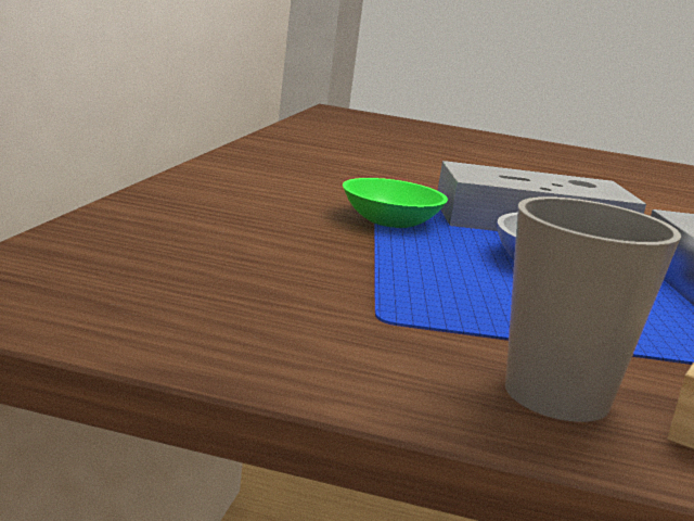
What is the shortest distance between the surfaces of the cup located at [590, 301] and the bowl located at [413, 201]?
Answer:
~20.9 centimetres
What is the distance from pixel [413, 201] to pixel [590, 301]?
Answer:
~33.3 centimetres
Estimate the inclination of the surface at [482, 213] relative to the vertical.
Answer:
~0 degrees
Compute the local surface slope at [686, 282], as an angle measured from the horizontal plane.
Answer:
~90 degrees
